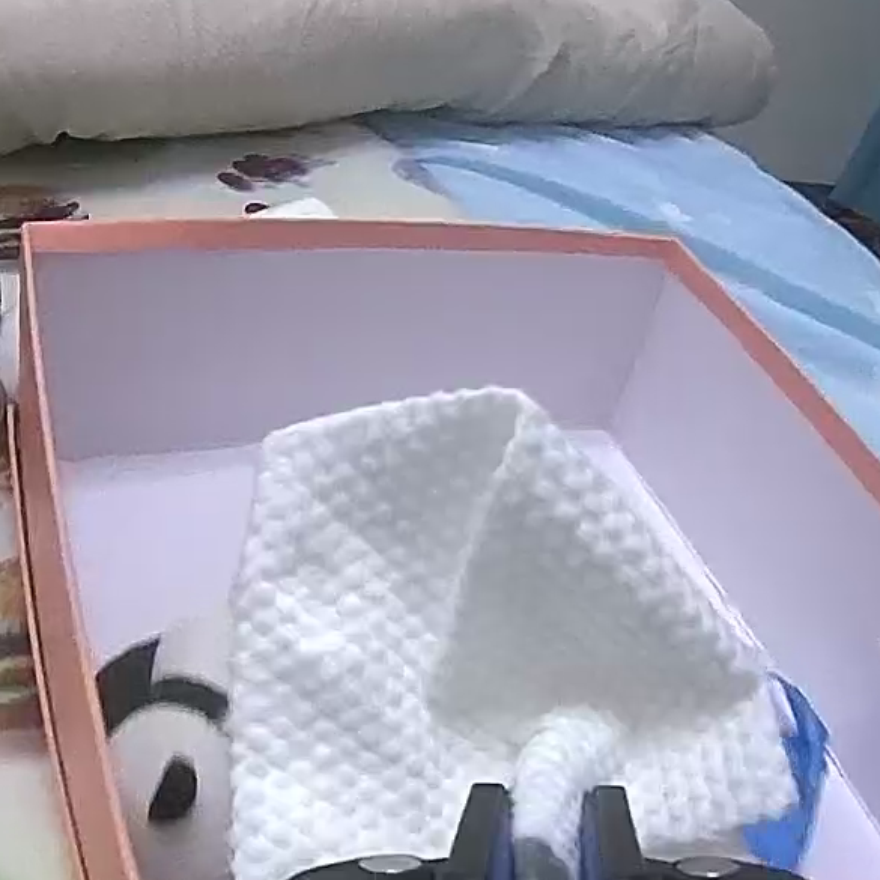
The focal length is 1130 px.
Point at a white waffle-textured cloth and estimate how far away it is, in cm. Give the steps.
Location: (455, 606)
Edges: (234, 667), (712, 601)
Apparent size = sqrt((712 - 234)^2 + (667 - 601)^2) = 483 px
Actual size: about 7.2 cm
Depth = focal length * actual size / apparent size = 1130 * 7.2 / 483 = 16.8 cm
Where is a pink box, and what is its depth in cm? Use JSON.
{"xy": [170, 342], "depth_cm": 44.8}
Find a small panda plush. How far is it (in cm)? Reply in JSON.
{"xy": [161, 695], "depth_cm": 33.1}
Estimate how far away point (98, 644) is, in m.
0.402
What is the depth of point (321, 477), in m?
0.167
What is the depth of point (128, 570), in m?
0.433
